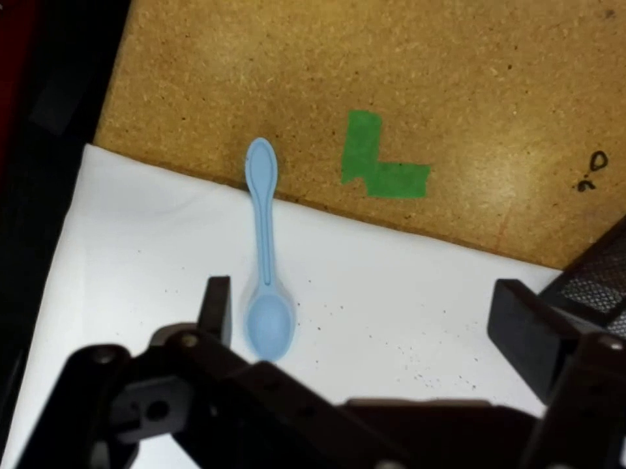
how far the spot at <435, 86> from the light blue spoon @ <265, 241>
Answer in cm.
14.8
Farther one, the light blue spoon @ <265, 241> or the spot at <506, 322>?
light blue spoon @ <265, 241>
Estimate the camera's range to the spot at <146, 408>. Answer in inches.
4.3
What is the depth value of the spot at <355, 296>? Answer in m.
0.331
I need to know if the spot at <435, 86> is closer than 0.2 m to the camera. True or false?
false
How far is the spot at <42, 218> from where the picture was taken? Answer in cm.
93.9
